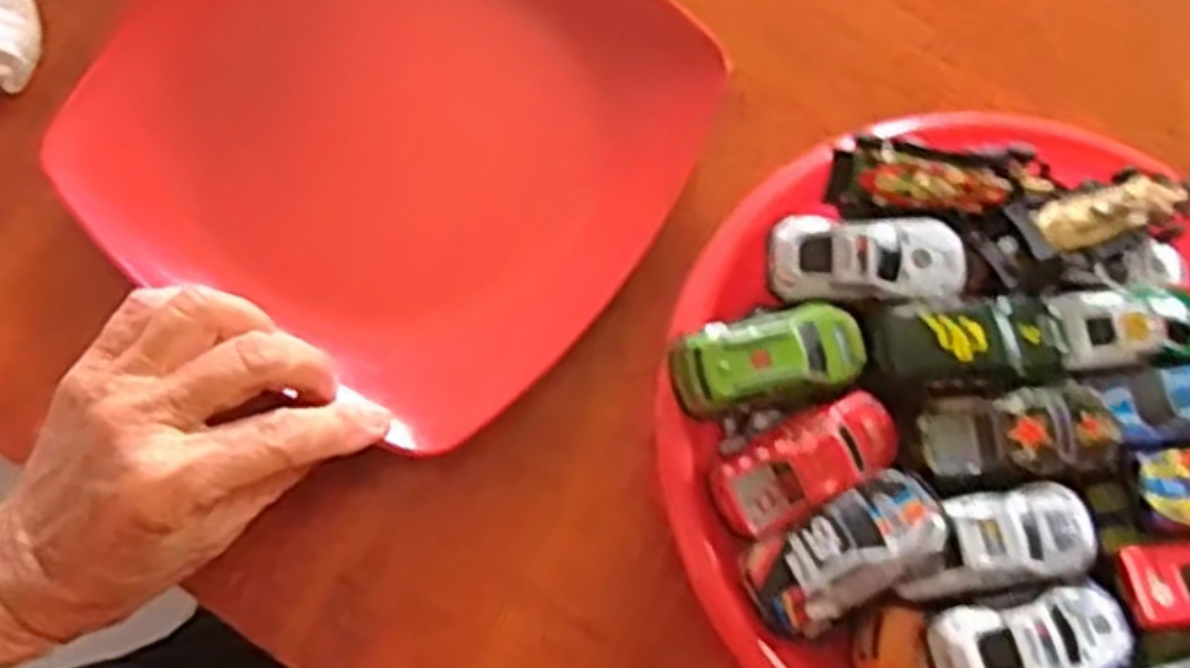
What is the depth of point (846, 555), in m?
0.346
